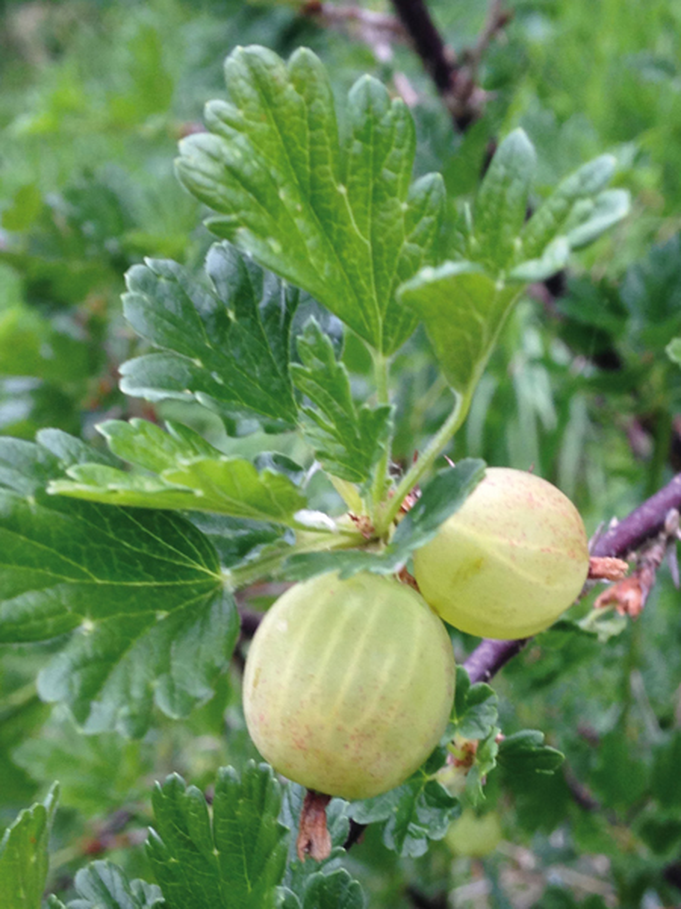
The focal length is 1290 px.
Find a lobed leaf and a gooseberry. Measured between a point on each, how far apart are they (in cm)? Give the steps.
Lobed leaf: at (317, 187), depth ≈ 11.2 cm
Gooseberry: at (350, 685), depth ≈ 9.9 cm
Gap across the image ≈ 4.1 cm
Depth gap = 11.2 - 9.9 = 1.3 cm
Distance = sqrt(gap across the image^2 + depth gap^2) = sqrt(4.1^2 + 1.3^2) = 4.3 cm
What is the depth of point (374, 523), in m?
0.11
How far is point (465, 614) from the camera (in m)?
0.11
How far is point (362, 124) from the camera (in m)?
0.11
